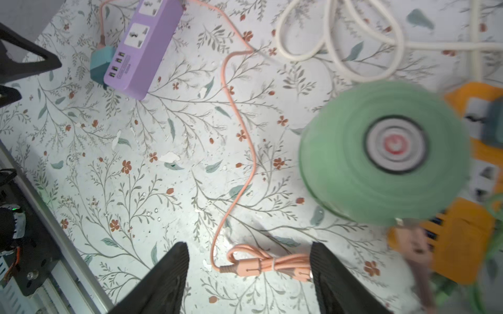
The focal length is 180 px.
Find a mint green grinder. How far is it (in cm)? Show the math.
Position in the image: (381, 152)
Edges: (384, 81), (384, 225)
Apparent size = 225 - 81 = 144 px
Actual size ~ 7.3 cm
Distance from the camera = focal length * actual size / apparent size = 180 * 7.3 / 144 = 9.1 cm
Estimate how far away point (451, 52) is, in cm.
19.2
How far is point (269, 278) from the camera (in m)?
0.197
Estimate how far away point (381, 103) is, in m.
0.095
